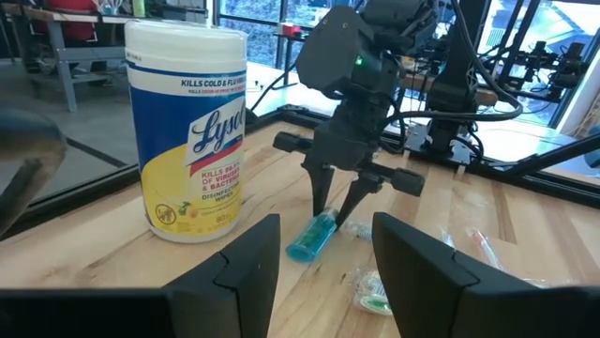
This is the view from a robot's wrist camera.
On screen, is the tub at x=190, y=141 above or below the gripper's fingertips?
above
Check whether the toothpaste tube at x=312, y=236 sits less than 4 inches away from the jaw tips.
no
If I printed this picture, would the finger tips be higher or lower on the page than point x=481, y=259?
higher
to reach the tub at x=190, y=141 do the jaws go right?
no
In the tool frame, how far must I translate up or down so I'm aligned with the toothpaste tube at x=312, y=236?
down 4.9 inches
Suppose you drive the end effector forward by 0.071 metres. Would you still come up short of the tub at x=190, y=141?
yes
